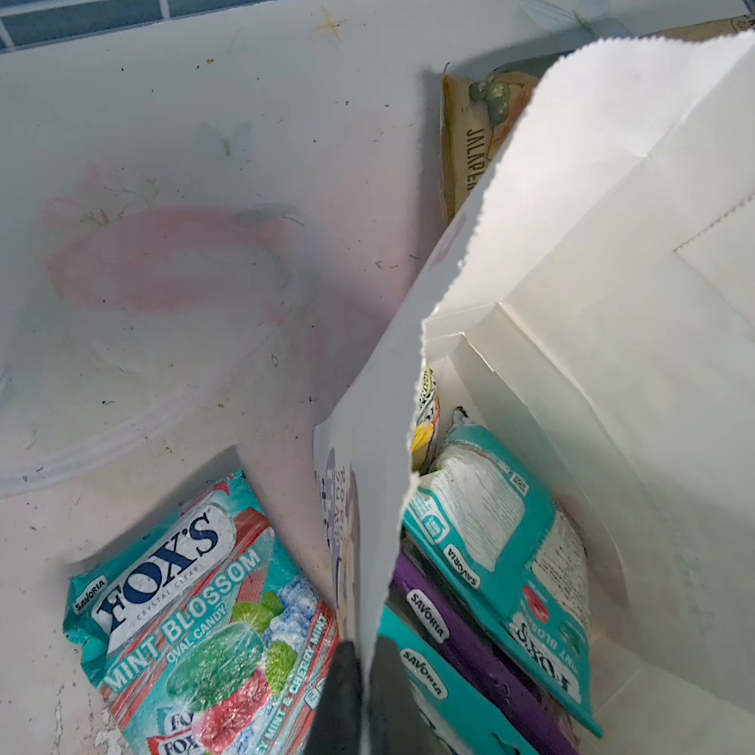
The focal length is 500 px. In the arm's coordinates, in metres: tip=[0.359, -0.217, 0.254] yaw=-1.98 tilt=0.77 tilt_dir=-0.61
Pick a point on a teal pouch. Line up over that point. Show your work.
Teal pouch: pixel (486, 524)
Spot straight below the gripper: (285, 571)
Error right in the picture ≈ 0.103 m
Error up in the picture ≈ 0.024 m
Picture right, in the arm's axes = (cos(yaw), sin(yaw)) = (cos(-1.98), sin(-1.98)) = (-0.398, -0.917)
Picture up, in the arm's axes = (-sin(yaw), cos(yaw)) = (0.917, -0.398)
Move = error right × picture right + error up × picture up = 0.103 × (-0.398, -0.917) + 0.024 × (0.917, -0.398) = (-0.019, -0.104) m
Target = tip + move = (0.359, -0.217) + (-0.019, -0.104) = (0.340, -0.321) m
Length of the move = √((-0.019)² + (-0.104)²) = 0.106 m
Lined up before the move (within 0.02 m)? 0.106 ≥ 0.02, so no
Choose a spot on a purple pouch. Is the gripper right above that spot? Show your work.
Purple pouch: pixel (466, 651)
Spot straight below the gripper: (285, 571)
Error right in the picture ≈ 0.087 m
Error up in the picture ≈ -0.032 m
Picture right, in the arm's axes = (cos(yaw), sin(yaw)) = (cos(-1.98), sin(-1.98)) = (-0.398, -0.917)
Picture up, in the arm's axes = (-sin(yaw), cos(yaw)) = (0.917, -0.398)
Move = error right × picture right + error up × picture up = 0.087 × (-0.398, -0.917) + (-0.032) × (0.917, -0.398) = (-0.064, -0.067) m
Target = tip + move = (0.359, -0.217) + (-0.064, -0.067) = (0.295, -0.284) m
Length of the move = √((-0.064)² + (-0.067)²) = 0.093 m
Lined up (within 0.02 m)? 0.093 ≥ 0.02, so no
